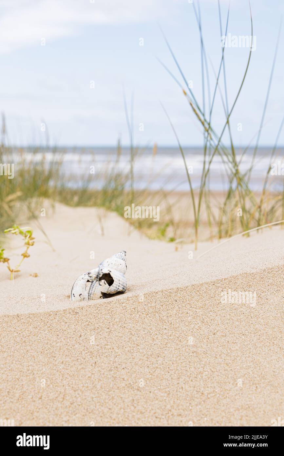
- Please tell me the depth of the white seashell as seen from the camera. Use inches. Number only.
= 26.6
